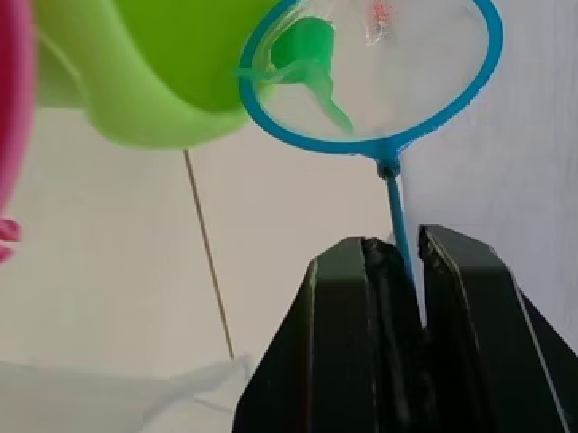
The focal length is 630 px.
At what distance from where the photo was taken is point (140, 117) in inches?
6.34

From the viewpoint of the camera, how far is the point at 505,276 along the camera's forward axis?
0.072 meters

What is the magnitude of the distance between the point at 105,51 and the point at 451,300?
108 millimetres

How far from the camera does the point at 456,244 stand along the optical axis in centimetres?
8.6

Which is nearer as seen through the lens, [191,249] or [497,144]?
[191,249]

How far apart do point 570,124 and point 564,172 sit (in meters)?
0.055

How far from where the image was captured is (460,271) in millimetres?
72

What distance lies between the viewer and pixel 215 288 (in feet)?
1.088

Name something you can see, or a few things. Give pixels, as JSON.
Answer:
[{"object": "net", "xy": [371, 59]}, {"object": "green fish", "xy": [306, 46]}]

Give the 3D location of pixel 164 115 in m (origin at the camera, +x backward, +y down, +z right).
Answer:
(-0.164, -0.026, -0.032)

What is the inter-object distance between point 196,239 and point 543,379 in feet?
0.850

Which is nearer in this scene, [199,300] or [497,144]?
[199,300]

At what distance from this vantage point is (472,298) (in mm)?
68

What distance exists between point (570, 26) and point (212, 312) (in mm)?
468

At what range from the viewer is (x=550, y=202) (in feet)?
2.213

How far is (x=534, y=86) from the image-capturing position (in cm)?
62.5

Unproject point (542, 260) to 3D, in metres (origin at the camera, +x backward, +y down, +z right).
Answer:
(-0.708, 0.052, 0.296)
